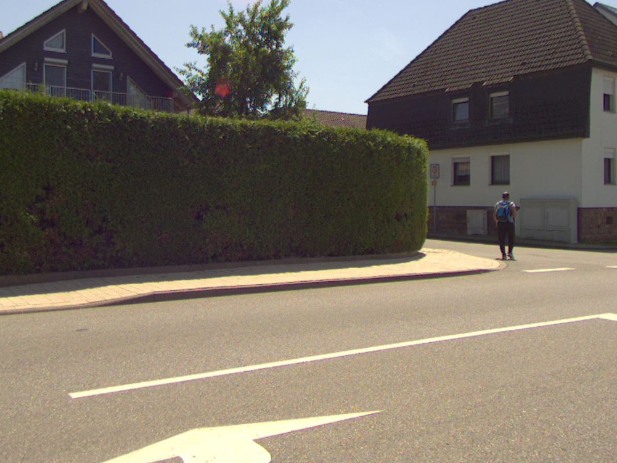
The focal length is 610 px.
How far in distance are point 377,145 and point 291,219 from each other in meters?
2.94

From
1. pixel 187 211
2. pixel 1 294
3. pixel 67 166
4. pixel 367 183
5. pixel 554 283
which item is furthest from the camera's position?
pixel 367 183

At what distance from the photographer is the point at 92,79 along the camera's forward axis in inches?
898

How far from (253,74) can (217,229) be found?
1046cm

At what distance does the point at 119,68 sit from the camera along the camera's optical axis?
23.5m

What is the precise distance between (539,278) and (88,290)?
806 cm

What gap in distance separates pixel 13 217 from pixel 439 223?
24.5 m

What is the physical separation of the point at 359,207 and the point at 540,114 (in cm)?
1634

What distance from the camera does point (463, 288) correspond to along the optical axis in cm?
1014

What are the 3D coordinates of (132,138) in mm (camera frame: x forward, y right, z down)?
(9608, -2892, -1461)

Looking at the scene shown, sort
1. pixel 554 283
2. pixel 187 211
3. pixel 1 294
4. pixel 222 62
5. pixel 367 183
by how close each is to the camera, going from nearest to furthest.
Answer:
pixel 1 294 < pixel 187 211 < pixel 554 283 < pixel 367 183 < pixel 222 62

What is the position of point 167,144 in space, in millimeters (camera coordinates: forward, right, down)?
(10009, -2391, -1414)

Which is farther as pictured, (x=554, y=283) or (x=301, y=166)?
(x=301, y=166)

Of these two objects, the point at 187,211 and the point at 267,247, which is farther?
the point at 267,247

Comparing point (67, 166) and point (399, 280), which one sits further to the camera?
point (399, 280)

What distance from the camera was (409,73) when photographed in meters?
32.6

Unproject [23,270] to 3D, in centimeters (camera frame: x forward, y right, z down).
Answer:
(857, -425, 59)

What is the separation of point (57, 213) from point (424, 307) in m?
5.45

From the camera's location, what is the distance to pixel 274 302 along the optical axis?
826cm

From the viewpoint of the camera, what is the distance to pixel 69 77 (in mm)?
22117

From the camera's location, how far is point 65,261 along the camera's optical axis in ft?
29.6

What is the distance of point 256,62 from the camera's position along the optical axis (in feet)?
63.7

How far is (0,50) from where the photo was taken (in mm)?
20297
